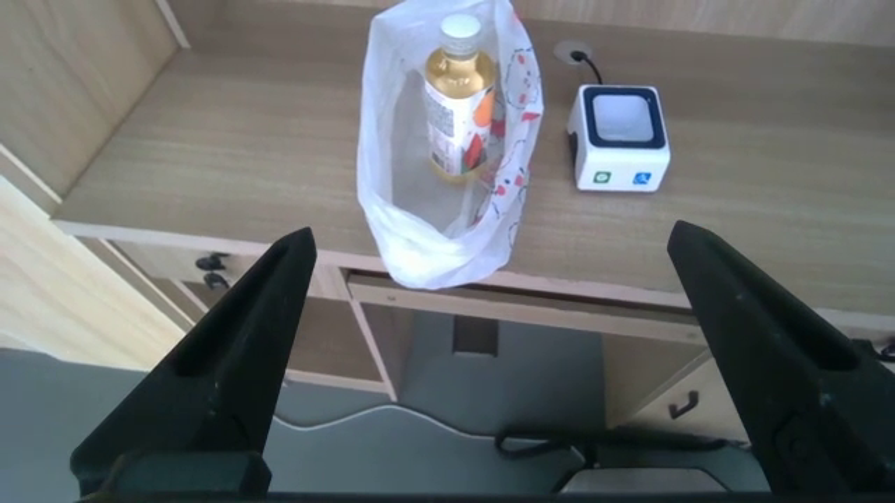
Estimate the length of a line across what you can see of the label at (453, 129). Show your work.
Real size ≈ 6.4 cm
Endpoints: (428, 129), (490, 129)
Size in the image = 490 - 428 = 62 px
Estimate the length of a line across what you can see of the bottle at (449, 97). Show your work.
Real size ≈ 6.5 cm
Endpoints: (425, 96), (492, 99)
Size in the image = √((492 - 425)² + (99 - 96)²) = 67 px
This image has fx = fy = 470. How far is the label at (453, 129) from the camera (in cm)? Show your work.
Depth = focal length · real size / size in the image = 470 · 6.4 / 62 = 48.5 cm
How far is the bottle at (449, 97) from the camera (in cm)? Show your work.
Depth = focal length · real size / size in the image = 470 · 6.5 / 67 = 45.6 cm
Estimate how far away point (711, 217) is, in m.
0.51
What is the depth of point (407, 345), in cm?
111.4
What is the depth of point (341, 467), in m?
1.02
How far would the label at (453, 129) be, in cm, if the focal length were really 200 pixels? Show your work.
Depth = focal length · real size / size in the image = 200 · 6.4 / 62 = 20.6 cm
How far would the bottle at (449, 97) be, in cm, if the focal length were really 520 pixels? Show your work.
Depth = focal length · real size / size in the image = 520 · 6.5 / 67 = 50.4 cm
